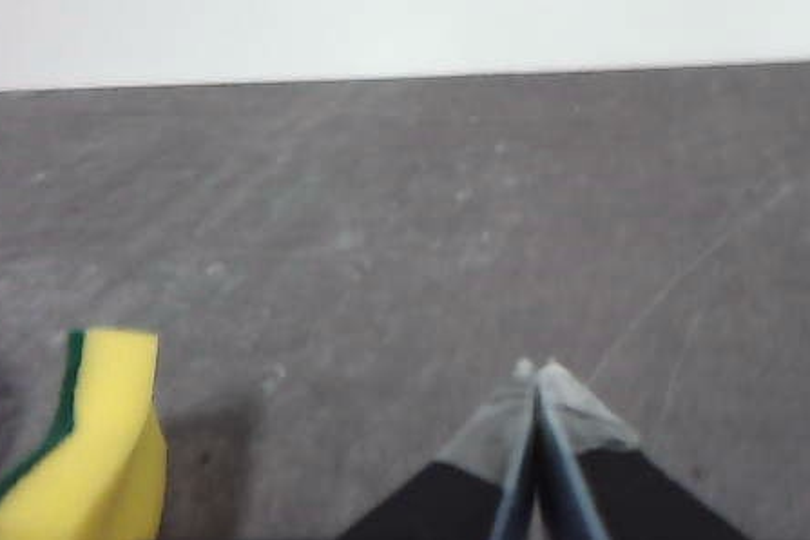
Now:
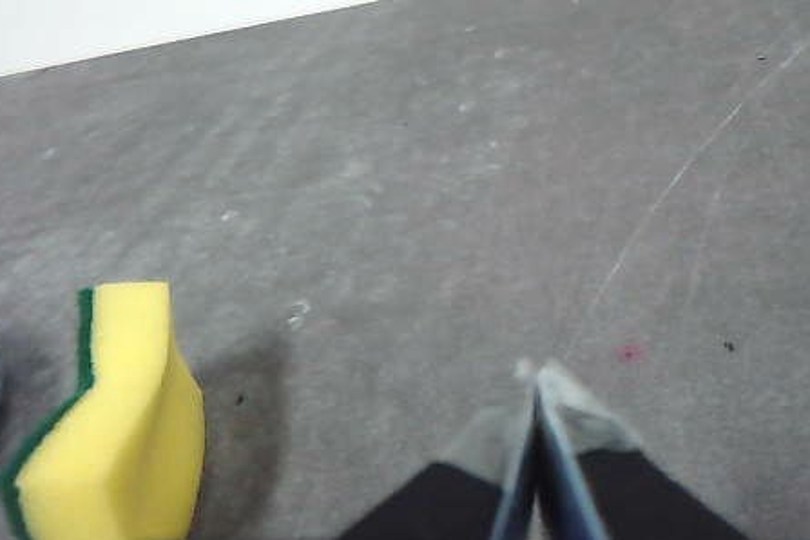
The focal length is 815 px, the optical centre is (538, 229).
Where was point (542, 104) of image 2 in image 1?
[537, 204]
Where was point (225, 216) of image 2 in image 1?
[211, 269]
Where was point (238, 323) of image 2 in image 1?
[211, 380]
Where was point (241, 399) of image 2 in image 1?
[206, 459]
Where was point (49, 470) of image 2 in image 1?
[20, 513]
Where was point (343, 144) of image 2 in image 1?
[338, 213]
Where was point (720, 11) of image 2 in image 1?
[714, 142]
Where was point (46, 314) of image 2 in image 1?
[16, 342]
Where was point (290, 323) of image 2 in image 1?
[264, 387]
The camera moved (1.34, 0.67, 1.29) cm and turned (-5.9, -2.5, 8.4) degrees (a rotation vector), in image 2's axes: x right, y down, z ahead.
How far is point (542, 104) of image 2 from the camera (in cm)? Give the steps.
Same point in image 1: (537, 204)
Lens distortion: small
With the camera's turn undone = (537, 204) rotated by (5.9, 2.5, -8.4) degrees = (563, 117)
Shift in x = 563 - 542 = 21 px
Pixels from centre = 563 - 538 = 25 px
Depth = (focal length * move right - pixels from centre * move ahead) / shift = (815 * 1.34 - 25 * 1.29) / 21 = (1092.1 - 32.25) / 21 = 1059.85 / 21 = 50.5 cm
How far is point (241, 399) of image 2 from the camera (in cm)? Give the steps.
Same point in image 1: (206, 459)
Lens distortion: small
With the camera's turn undone = (206, 459) rotated by (5.9, 2.5, -8.4) degrees = (284, 409)
Shift in x = 284 - 241 = 43 px
Pixels from centre = 284 - 538 = -254 px
Depth = (focal length * move right - pixels from centre * move ahead) / shift = (815 * 1.34 - (-254) * 1.29) / 43 = (1092.1 - (-327.66)) / 43 = 1419.76 / 43 = 33.0 cm
